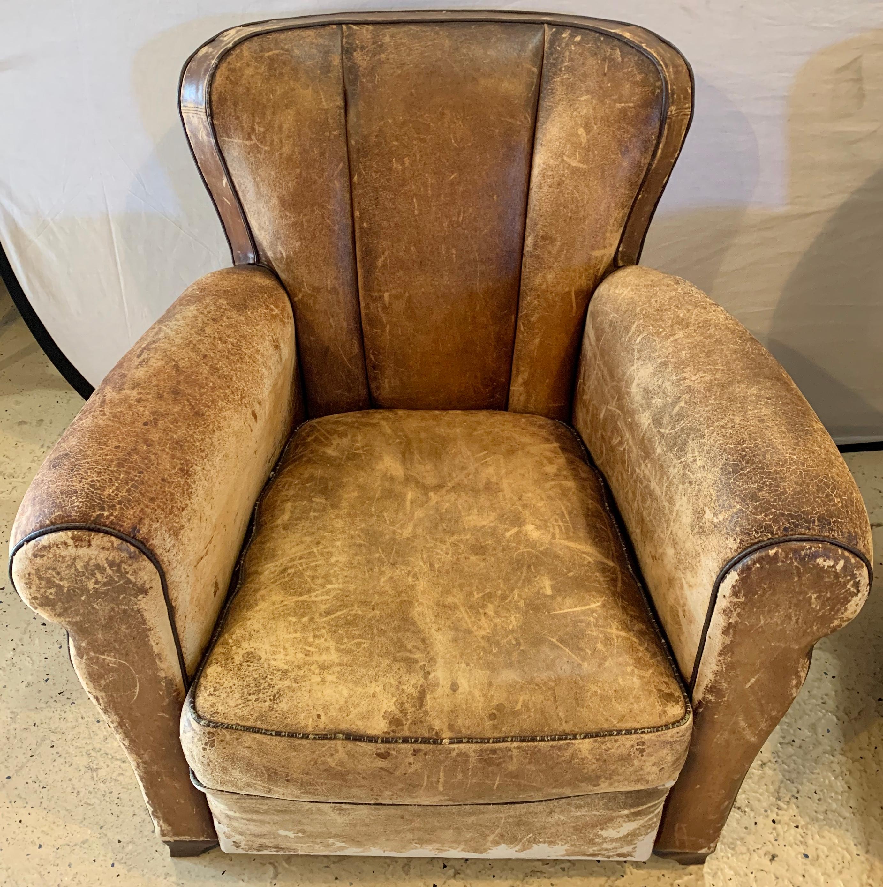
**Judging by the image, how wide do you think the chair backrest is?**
roughly 0.57 meters

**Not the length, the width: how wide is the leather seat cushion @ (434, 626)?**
It measures about 0.46 meters.

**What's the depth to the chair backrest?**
Roughly 1.47 meters.

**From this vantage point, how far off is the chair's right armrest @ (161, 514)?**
Estimated at 1.12 meters.

